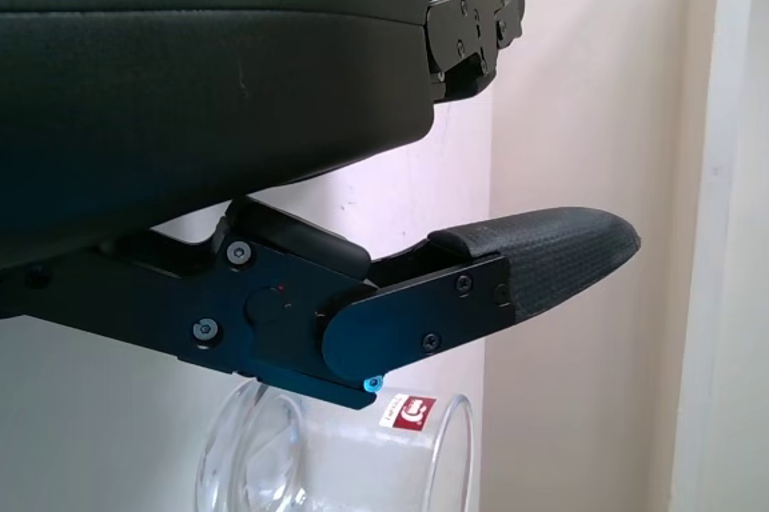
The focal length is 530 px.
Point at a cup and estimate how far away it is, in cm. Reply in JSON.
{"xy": [341, 488], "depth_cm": 13.9}
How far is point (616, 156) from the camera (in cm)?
32.2
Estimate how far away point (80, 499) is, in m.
0.103
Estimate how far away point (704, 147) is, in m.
0.256
